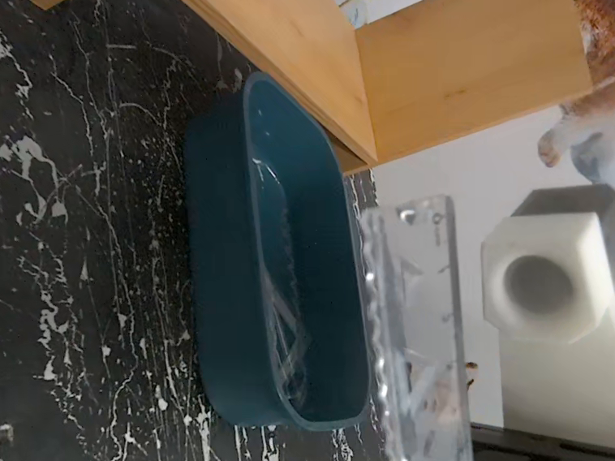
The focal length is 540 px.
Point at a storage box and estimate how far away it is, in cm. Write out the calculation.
Location: (209, 237)
Edge pixels: (260, 72), (287, 424)
Size in pixels = √((287 - 260)² + (424 - 72)²) = 353 px
True size ≈ 23.2 cm
Depth = focal length × true size / size in pixels = 540 × 23.2 / 353 = 35.5 cm
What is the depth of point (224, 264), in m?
0.35
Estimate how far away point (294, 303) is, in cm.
49.1
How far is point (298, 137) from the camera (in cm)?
47.2
